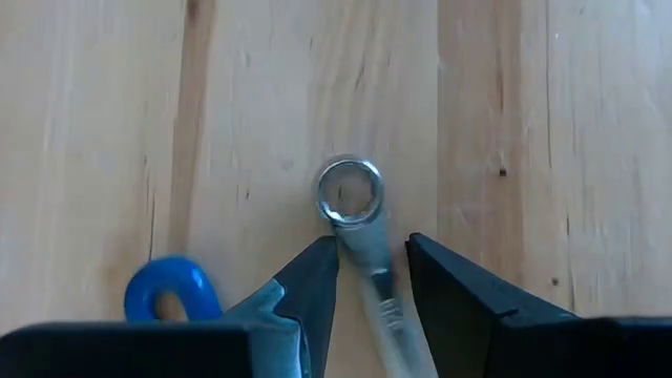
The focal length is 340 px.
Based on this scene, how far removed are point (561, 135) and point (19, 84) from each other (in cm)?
17.8

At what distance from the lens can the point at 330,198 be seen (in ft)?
0.355

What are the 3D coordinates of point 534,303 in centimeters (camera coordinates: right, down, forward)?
(3.6, 2.1, 6.2)

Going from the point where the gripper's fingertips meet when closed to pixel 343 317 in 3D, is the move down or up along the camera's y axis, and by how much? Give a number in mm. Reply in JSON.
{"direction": "down", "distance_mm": 21}

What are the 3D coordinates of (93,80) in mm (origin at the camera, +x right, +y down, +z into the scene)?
(-81, -36, 110)

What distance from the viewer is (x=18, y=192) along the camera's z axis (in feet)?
0.350

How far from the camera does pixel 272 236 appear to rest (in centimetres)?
10.7

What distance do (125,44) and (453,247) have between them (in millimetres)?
126

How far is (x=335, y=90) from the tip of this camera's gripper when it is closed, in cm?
5.2

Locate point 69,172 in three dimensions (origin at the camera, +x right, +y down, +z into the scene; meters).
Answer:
(-0.087, -0.005, 0.107)

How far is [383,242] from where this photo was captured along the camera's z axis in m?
0.107

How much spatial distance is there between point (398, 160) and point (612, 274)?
0.078 meters

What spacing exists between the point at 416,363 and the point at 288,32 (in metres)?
0.114

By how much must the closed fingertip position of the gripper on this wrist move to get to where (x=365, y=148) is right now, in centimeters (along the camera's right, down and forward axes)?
(-0.3, -3.2, 0.1)

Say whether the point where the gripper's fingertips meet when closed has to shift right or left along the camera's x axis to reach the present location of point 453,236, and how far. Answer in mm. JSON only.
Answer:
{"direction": "right", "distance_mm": 25}

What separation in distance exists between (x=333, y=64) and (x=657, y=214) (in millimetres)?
117

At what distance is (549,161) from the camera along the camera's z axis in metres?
0.110

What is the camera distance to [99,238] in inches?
4.17

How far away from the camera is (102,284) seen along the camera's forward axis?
4.13 inches

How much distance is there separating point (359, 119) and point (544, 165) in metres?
0.062

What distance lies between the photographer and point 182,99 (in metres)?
0.110

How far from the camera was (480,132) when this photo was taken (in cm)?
11.1
